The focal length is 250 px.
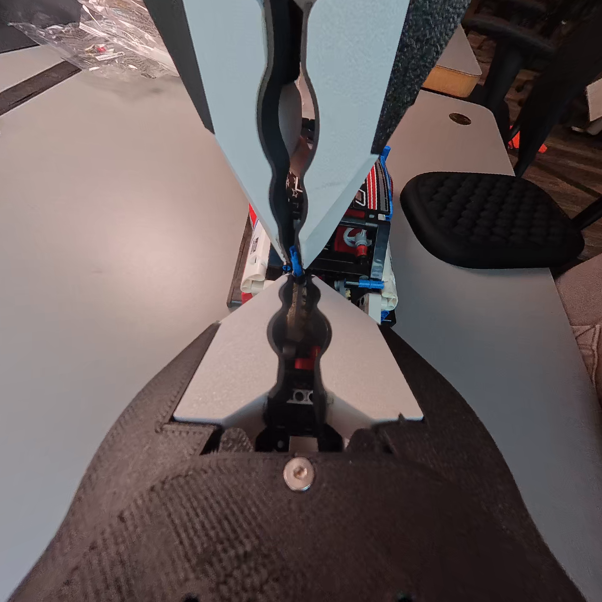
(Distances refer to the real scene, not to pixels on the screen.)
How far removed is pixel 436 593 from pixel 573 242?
1.136 ft

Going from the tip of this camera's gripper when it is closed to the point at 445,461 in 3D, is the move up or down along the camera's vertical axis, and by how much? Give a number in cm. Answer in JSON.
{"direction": "down", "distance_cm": 5.0}

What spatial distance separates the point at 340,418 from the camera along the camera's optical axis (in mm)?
70

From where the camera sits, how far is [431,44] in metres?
0.064

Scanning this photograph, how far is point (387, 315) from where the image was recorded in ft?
0.592

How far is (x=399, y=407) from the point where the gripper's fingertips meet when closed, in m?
0.099

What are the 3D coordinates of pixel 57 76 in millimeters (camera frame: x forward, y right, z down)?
(310, -299, -276)

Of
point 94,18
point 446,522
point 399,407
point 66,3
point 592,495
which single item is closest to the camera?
point 446,522

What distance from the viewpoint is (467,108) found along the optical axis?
43.0 centimetres

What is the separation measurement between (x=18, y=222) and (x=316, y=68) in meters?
0.259

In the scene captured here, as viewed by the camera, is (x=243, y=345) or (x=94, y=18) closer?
(x=243, y=345)

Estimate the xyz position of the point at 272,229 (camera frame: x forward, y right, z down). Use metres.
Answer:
(0.116, -0.013, -0.033)

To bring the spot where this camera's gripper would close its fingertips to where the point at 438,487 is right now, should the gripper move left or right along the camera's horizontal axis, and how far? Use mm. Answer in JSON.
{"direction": "right", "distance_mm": 26}

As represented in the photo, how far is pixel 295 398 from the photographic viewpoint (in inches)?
5.49

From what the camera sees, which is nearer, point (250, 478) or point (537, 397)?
point (250, 478)

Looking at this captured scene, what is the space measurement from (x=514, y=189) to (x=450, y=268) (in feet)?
0.476

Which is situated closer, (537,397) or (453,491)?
(453,491)

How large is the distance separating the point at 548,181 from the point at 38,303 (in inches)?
103.53

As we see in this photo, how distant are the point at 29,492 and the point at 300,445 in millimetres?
134

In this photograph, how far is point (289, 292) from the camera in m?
0.127

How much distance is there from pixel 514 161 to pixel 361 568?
2.518 meters

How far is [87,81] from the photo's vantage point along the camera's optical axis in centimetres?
31.4

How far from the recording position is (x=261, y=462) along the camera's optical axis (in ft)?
0.170

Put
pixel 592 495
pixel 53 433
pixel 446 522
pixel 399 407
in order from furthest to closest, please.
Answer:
pixel 592 495, pixel 53 433, pixel 399 407, pixel 446 522

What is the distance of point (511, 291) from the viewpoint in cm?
23.3

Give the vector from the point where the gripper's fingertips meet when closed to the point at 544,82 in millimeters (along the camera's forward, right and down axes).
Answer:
(708, 829, -731)

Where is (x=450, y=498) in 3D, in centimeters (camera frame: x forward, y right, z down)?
(4.7, 2.8, 3.7)
